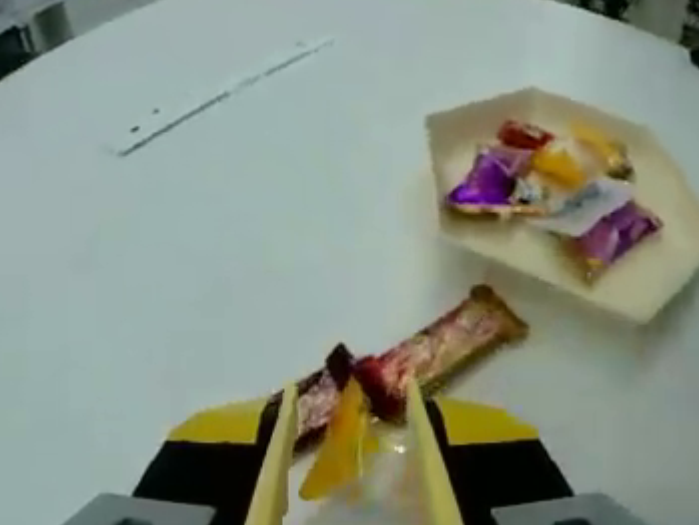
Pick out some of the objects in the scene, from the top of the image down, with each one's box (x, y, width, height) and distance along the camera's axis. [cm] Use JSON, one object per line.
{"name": "white plastic strip", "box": [110, 38, 224, 118], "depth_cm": 37.8}
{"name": "red wrapped candy", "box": [497, 120, 58, 30], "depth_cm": 29.1}
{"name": "yellow candy wrapper", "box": [571, 122, 64, 58], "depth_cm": 27.1}
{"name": "yellow candy wrapper", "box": [529, 142, 60, 50], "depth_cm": 26.2}
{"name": "purple wrapped candy", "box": [447, 146, 84, 66], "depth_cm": 24.8}
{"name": "purple wrapped candy", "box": [561, 202, 102, 81], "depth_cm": 21.1}
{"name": "red candy bar", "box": [357, 285, 172, 134], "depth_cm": 19.1}
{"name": "yellow candy wrapper", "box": [298, 357, 81, 144], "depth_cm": 13.8}

